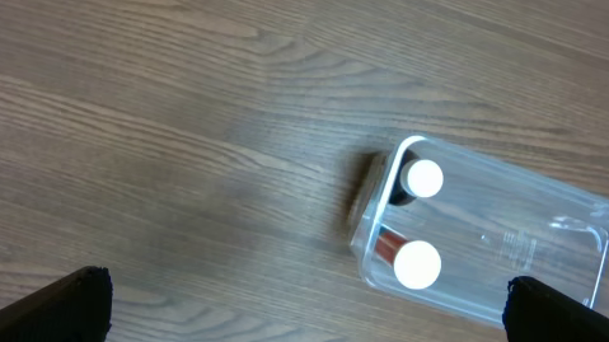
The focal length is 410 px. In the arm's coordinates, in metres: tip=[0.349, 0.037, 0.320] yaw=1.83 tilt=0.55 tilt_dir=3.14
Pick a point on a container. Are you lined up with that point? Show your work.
Container: at (506, 224)
Spot straight below the gripper: (255, 200)
Gap right in the image ≈ 0.273 m
Gap up in the image ≈ -0.027 m
Image right, in the arm's axes = (cos(yaw), sin(yaw)) = (cos(1.83), sin(1.83)) = (-0.256, 0.967)
Image up, in the arm's axes = (-sin(yaw), cos(yaw)) = (-0.967, -0.256)
Move = gap right × image right + gap up × image up = 0.273 × (-0.256, 0.967) + (-0.027) × (-0.967, -0.256) = (-0.044, 0.271) m
Target = tip + move = (0.349, 0.037) + (-0.044, 0.271) = (0.305, 0.308) m
Distance to move = √((-0.044)² + 0.271²) = 0.275 m
Lined up (within 0.02 m)? 0.275 ≥ 0.02, so no
